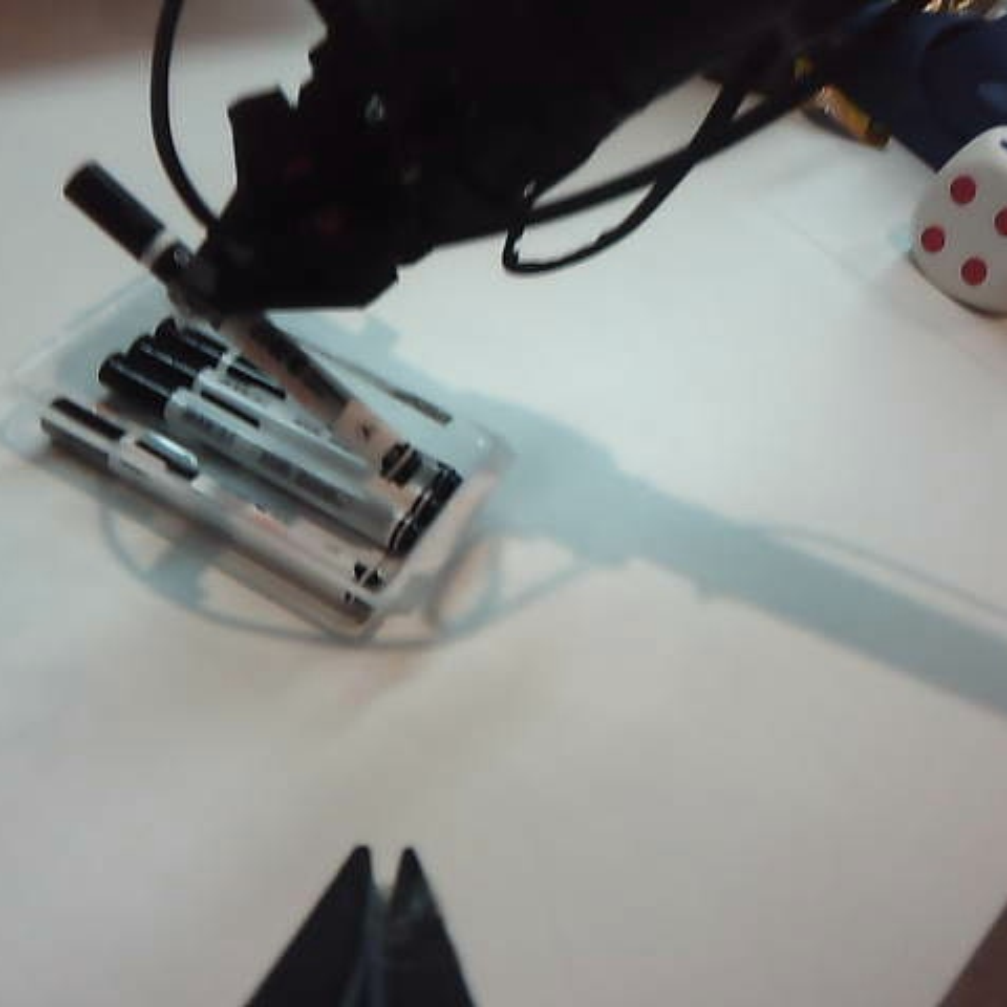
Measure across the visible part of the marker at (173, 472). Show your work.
Physical size ≈ 14.1 cm
Endpoints: (52, 401), (374, 590)
Size in the image = √((374 - 52)² + (590 - 401)²) = 373 px
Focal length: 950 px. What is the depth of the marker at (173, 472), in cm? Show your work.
Distance = focal length · physical size / size in the image = 950 · 14.1 / 373 = 35.9 cm
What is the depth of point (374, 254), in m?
0.26
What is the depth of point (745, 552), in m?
0.41
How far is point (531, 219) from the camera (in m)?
0.27
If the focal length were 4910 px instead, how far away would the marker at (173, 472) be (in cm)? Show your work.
Distance = focal length · physical size / size in the image = 4910 · 14.1 / 373 = 185.6 cm
